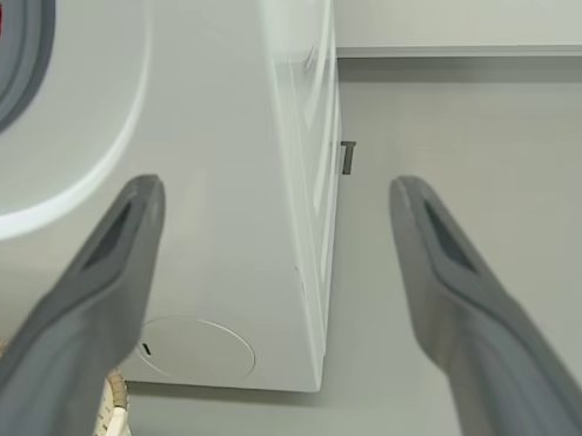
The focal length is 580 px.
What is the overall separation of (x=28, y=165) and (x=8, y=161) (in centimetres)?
1.5

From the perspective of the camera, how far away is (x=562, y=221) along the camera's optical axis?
2.366ft

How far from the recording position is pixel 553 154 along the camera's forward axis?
809mm

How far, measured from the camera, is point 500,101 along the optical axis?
2.982 ft

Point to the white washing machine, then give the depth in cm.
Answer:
(229,69), 31.3 cm

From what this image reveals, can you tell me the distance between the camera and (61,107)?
364mm

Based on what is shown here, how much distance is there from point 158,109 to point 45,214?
14.3 centimetres

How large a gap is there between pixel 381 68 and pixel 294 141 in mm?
680

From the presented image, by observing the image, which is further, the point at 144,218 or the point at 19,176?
the point at 19,176

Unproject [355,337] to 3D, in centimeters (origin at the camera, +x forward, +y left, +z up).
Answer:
(62.1, -6.4, -12.0)

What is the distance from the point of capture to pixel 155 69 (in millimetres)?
316

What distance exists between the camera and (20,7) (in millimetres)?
311

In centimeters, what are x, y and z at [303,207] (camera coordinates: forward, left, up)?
(42.5, -0.8, 0.8)

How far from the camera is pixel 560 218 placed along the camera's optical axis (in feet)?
2.375

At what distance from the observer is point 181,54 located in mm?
308

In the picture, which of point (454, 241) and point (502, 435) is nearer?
point (502, 435)

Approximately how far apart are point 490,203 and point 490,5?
31.2 centimetres
